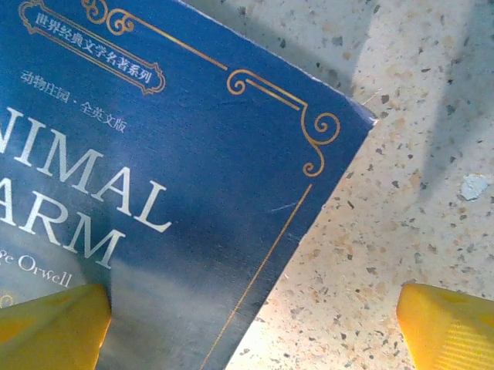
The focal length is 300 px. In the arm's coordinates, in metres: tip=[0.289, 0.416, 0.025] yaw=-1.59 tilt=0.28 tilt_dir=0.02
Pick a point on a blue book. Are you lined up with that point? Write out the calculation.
Blue book: pixel (154, 193)
Where the gripper would land: (252, 300)
Error right in the image ~ -0.027 m
Error up in the image ~ 0.034 m
Image right, in the arm's axes = (cos(yaw), sin(yaw)) = (cos(-1.59), sin(-1.59)) = (-0.019, -1.000)
Image up, in the arm's axes = (-sin(yaw), cos(yaw)) = (1.000, -0.019)
Move = error right * image right + error up * image up = -0.027 * (-0.019, -1.000) + 0.034 * (1.000, -0.019) = (0.035, 0.026) m
Goal = tip + move = (0.289, 0.416) + (0.035, 0.026) = (0.324, 0.442) m
Length of the move = sqrt(0.035**2 + 0.026**2) = 0.044 m
Lined up (within 0.02 m)? 0.044 >= 0.02, so no
